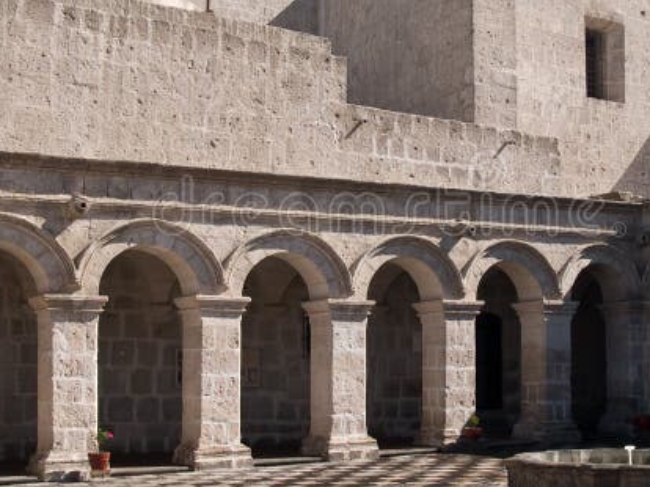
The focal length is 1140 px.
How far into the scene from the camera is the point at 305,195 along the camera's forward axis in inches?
611

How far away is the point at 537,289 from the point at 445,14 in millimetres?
5713

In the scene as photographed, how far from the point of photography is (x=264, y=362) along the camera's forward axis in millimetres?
17950

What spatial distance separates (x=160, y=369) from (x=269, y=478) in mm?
3940

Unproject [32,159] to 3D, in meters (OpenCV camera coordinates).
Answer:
(-3.47, -1.00, 13.67)

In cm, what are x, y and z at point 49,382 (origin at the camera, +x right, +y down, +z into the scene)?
(-331, 166, 1399)

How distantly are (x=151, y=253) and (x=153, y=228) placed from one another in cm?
129

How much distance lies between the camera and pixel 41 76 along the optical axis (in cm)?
1576

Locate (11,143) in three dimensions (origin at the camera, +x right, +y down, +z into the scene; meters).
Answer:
(-4.20, -1.34, 15.48)

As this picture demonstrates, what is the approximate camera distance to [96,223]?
14.2 meters

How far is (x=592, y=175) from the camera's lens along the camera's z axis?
21.8 m

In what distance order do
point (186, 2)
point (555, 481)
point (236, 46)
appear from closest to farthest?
point (555, 481) < point (236, 46) < point (186, 2)

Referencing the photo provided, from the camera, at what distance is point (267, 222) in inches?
603

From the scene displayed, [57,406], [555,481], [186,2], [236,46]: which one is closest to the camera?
[555,481]

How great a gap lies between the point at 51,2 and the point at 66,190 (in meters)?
3.38

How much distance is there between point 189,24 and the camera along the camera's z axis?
16.8 meters

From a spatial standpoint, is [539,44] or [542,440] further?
[539,44]

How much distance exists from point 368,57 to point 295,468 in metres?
10.3

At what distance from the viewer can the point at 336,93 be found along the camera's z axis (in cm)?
1773

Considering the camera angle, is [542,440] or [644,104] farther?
[644,104]

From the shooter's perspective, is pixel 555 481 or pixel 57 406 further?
pixel 57 406

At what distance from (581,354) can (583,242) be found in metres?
3.40

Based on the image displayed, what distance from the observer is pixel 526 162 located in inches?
758
